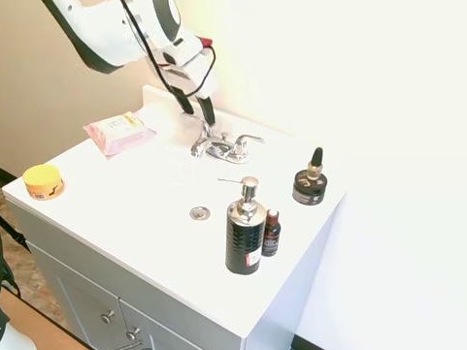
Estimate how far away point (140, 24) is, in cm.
60.5
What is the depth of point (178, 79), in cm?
80.2
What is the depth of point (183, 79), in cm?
78.4
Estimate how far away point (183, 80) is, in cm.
78.3
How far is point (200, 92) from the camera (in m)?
0.762
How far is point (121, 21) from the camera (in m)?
0.605
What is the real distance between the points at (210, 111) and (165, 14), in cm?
25.7
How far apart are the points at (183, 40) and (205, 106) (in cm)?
14.4
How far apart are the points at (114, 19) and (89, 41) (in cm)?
5.2
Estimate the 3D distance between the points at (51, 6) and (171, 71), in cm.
28.9
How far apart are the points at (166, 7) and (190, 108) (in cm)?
31.7
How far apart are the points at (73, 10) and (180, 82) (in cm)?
27.4
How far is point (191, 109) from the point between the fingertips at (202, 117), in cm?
4.2
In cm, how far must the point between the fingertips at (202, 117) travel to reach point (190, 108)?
4.3
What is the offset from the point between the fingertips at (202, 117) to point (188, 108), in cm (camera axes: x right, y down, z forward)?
-3.4, -2.7, 1.2
